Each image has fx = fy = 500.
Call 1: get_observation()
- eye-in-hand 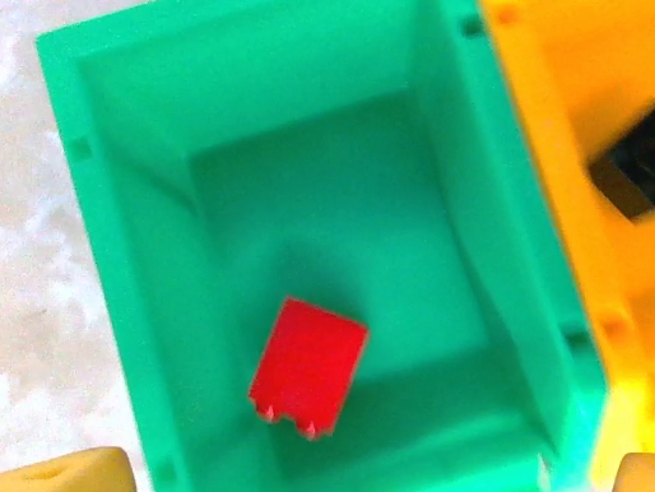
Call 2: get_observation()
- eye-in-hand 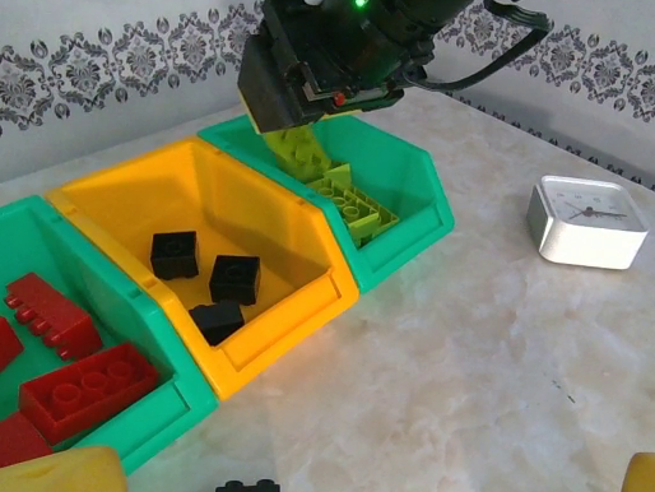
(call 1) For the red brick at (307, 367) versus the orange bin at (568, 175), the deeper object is the red brick.
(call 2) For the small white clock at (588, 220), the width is 9.9 centimetres.
